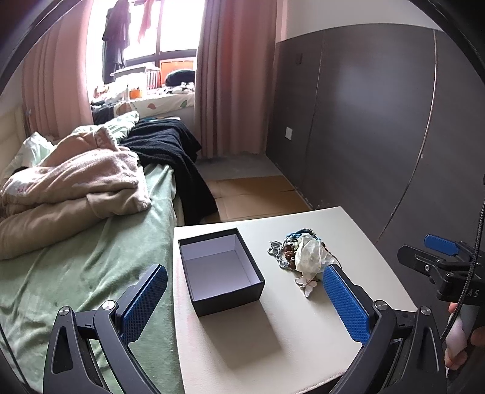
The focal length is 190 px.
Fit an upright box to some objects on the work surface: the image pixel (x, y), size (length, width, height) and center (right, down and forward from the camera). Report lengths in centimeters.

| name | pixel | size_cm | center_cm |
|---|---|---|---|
| black open box | [221, 273] | [12.2, 10.9, 5.8] | [-3.7, 11.5, 27.2] |

